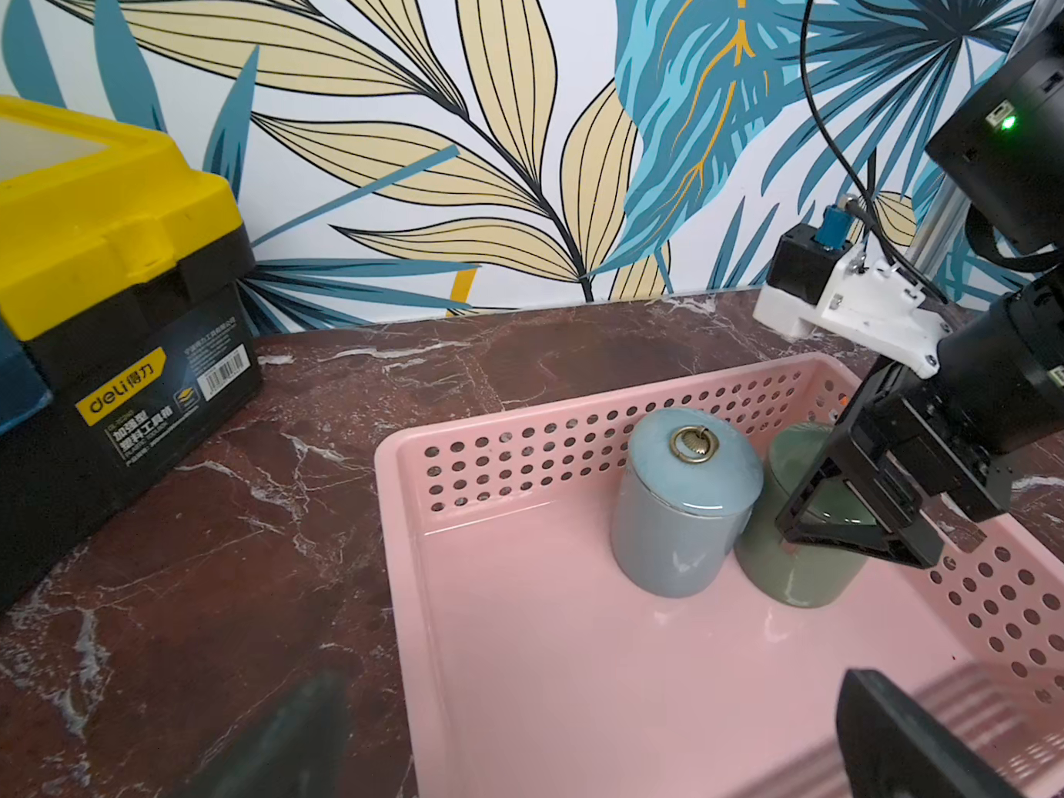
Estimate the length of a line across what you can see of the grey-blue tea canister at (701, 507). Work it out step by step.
Real size ≈ 7.2 cm
Edges: (620, 491), (747, 517)
Size in pixels = √((747 - 620)² + (517 - 491)²) = 130 px
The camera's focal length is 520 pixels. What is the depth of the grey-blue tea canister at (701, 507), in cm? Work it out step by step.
Distance from the camera = focal length · real size / size in pixels = 520 · 7.2 / 130 = 28.8 cm
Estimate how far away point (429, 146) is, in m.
0.46
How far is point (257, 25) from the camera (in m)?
0.37
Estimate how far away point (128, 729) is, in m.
0.25
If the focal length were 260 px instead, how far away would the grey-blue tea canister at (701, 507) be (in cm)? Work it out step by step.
Distance from the camera = focal length · real size / size in pixels = 260 · 7.2 / 130 = 14.4 cm
